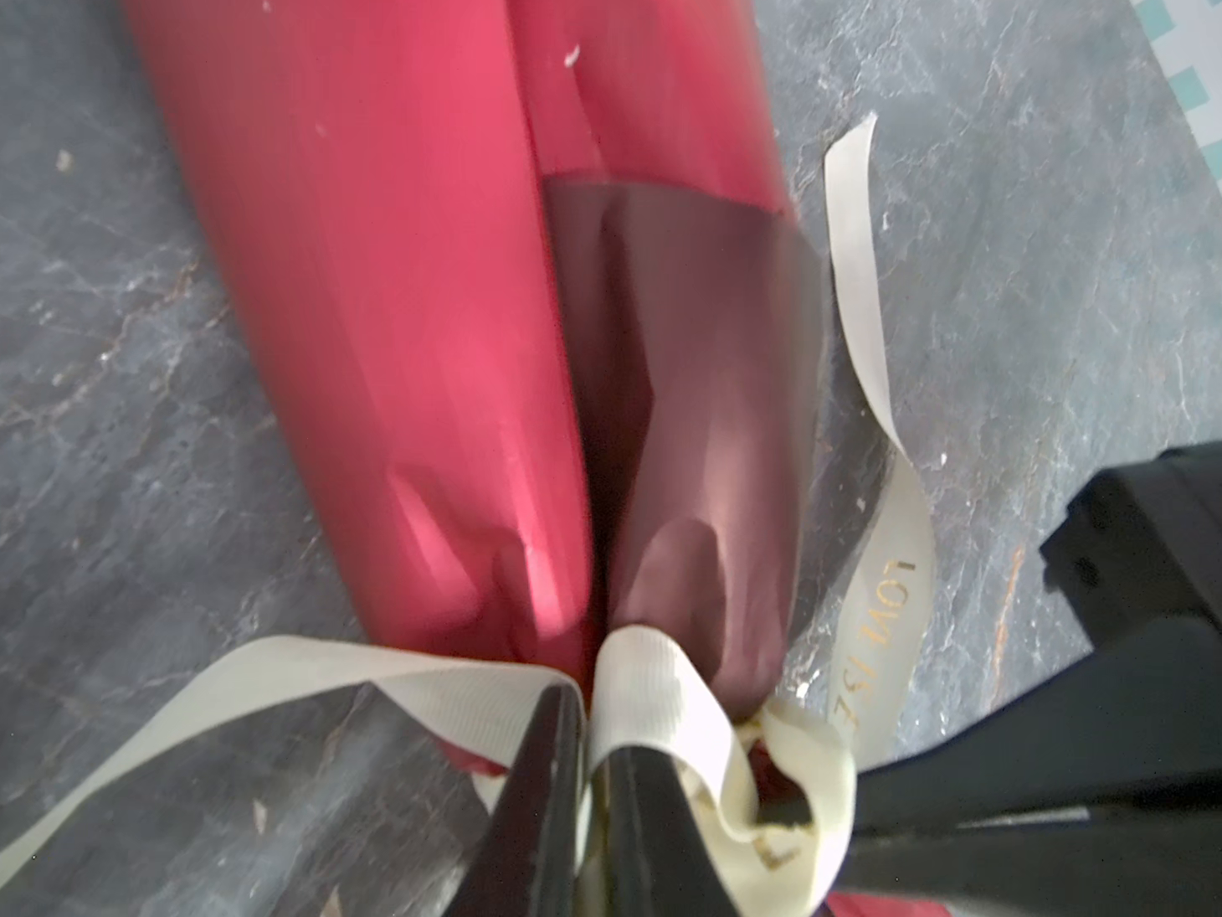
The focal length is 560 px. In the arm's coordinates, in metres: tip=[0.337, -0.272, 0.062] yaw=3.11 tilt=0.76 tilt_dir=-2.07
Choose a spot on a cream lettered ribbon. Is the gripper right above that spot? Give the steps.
Cream lettered ribbon: at (649, 696)
Going straight down, the gripper lands at: (504, 651)
Gap right in the picture ≈ 0.005 m
Gap up in the picture ≈ 0.006 m, ignoring height (the point only appears below the landing spot because of the viewpoint)
Picture right, in the arm's axes = (cos(yaw), sin(yaw)) = (cos(3.11), sin(3.11)) = (-1.000, 0.032)
Picture up, in the arm's axes = (-sin(yaw), cos(yaw)) = (-0.032, -1.000)
Move = gap right × picture right + gap up × picture up = 0.005 × (-1.000, 0.032) + 0.006 × (-0.032, -1.000) = (-0.005, -0.006) m
New position = tip + move = (0.337, -0.272) + (-0.005, -0.006) = (0.332, -0.278) m
Distance to move = √((-0.005)² + (-0.006)²) = 0.008 m
Lined up (within 0.02 m)? 0.008 < 0.02, so yes
